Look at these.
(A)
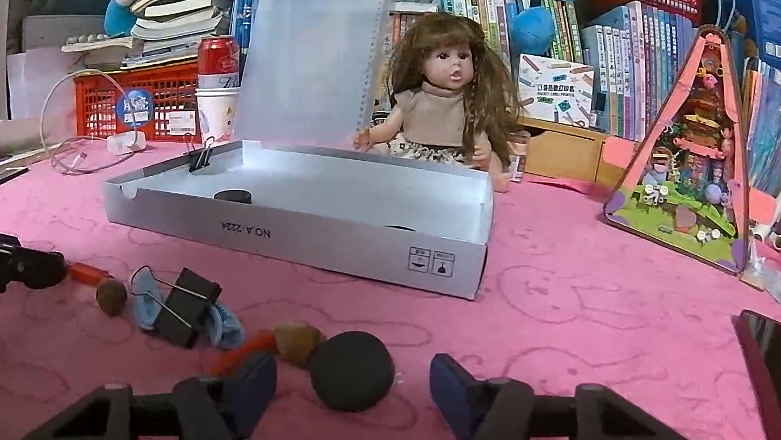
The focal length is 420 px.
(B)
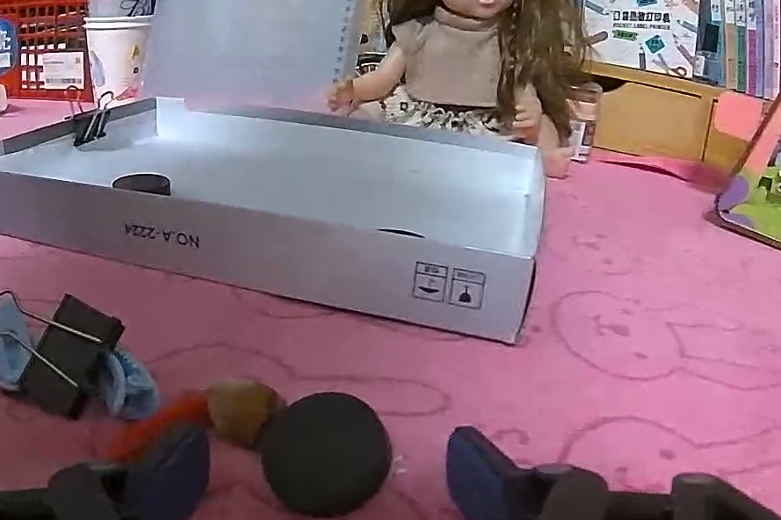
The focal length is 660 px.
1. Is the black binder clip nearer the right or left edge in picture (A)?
left
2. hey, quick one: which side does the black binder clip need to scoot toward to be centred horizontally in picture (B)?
right
